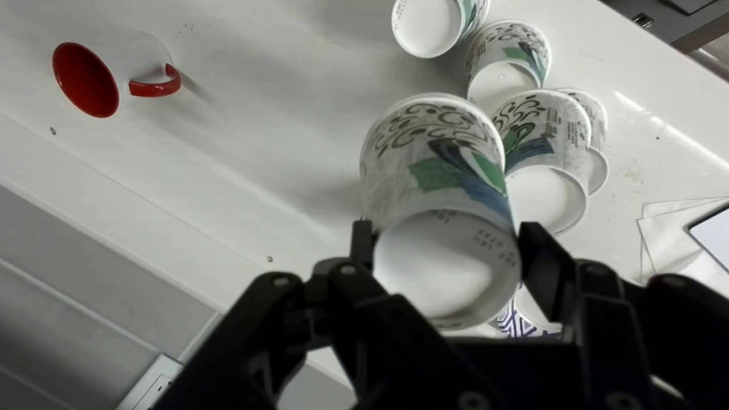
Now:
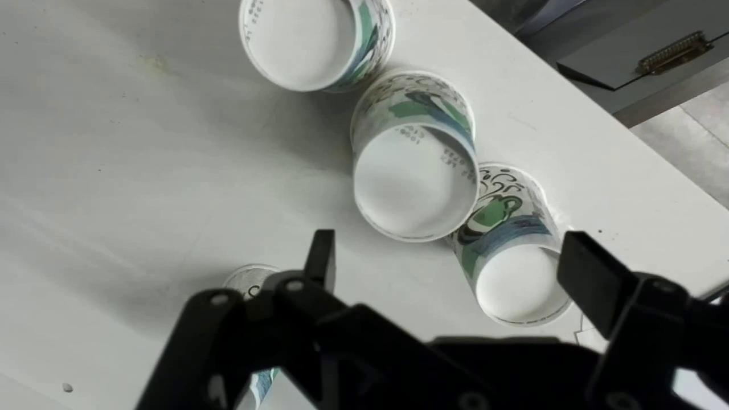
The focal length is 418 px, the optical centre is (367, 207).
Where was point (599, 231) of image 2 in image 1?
[656, 138]
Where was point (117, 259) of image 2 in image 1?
[299, 172]
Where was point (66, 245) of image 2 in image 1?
[268, 164]
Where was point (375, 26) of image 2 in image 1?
[474, 5]
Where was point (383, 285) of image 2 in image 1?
hidden
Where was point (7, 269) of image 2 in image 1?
[233, 181]
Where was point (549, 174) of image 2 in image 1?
[614, 94]
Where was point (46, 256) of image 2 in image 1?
[256, 172]
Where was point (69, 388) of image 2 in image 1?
[270, 260]
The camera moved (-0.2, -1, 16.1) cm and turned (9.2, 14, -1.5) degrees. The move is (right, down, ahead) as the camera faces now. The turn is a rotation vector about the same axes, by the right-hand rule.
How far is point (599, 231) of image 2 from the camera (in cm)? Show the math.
Match in image 1: (656, 138)
Lens distortion: small
With the camera's turn undone = (656, 138) rotated by (-9.2, -14, 1.5) degrees = (523, 216)
Disparity in x = 523 − 599 = -76 px
Pixels from centre = 523 − 367 = 156 px
Depth = (focal length × move right − pixels from centre × move ahead) / disparity = (418 × (-0.2) − 156 × 16.1) / (-76) = (-83.6 − 2511.6) / (-76) = -2595.2 / (-76) = 34.1 cm
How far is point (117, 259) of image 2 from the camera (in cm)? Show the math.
Match in image 1: (299, 172)
Lens distortion: small
With the camera's turn undone = (299, 172) rotated by (-9.2, -14, 1.5) degrees = (188, 236)
Disparity in x = 188 − 117 = 71 px
Pixels from centre = 188 − 367 = -179 px
Depth = (focal length × move right − pixels from centre × move ahead) / disparity = (418 × (-0.2) − (-179) × 16.1) / 71 = (-83.6 − (-2881.9)) / 71 = 2798.3 / 71 = 39.4 cm
